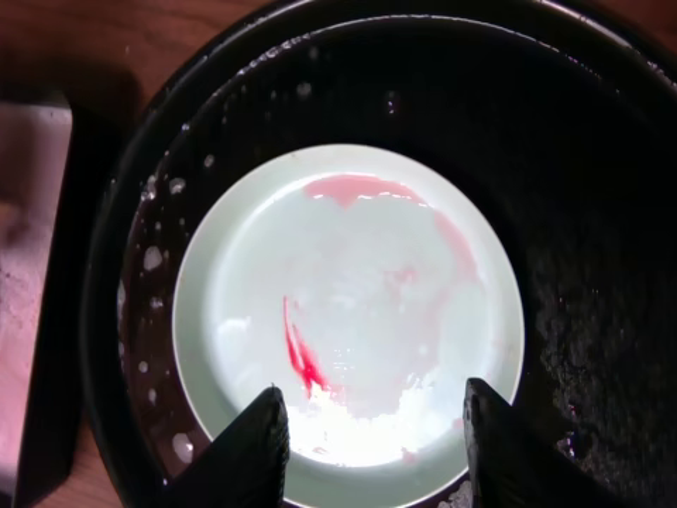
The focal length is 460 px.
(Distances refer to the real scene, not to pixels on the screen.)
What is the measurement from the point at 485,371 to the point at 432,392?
0.029 metres

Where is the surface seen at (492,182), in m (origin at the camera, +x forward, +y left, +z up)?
(0.226, -0.078, 0.036)

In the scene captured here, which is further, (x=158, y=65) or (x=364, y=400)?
(x=158, y=65)

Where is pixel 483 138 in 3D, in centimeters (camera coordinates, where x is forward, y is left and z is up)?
(22.8, -7.4, 5.8)

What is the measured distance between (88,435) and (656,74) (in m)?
0.381

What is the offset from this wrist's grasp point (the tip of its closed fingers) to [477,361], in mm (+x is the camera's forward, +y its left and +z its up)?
(129, -64, -19)

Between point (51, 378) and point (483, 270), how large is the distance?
26.6cm

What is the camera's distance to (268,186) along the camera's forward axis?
255 millimetres

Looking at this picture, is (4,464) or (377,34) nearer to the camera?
(377,34)

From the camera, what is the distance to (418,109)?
24.0cm

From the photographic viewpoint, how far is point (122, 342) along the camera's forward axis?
0.293 m

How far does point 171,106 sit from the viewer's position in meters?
0.273

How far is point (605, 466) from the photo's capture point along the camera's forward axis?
20.5cm

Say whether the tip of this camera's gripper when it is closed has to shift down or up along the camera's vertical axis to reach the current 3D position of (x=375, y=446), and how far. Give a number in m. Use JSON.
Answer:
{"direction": "down", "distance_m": 0.067}

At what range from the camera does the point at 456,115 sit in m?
0.233

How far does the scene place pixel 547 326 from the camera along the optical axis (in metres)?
0.216

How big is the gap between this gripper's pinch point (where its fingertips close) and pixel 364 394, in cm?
15.4

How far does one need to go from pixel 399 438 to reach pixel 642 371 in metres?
0.120

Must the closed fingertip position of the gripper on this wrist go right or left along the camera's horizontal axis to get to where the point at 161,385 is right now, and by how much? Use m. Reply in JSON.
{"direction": "left", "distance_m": 0.112}

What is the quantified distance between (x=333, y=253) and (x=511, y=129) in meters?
0.111

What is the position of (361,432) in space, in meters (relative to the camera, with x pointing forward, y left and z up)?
(0.243, -0.013, -0.095)

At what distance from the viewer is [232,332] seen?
267 millimetres

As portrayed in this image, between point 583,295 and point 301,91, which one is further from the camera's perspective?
point 301,91

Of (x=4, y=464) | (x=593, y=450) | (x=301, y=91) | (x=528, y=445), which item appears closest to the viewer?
(x=528, y=445)

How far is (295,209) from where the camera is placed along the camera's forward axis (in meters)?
0.256

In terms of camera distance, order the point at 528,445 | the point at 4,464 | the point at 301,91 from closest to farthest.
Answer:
the point at 528,445 → the point at 301,91 → the point at 4,464

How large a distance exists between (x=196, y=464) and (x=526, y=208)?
19.9 centimetres
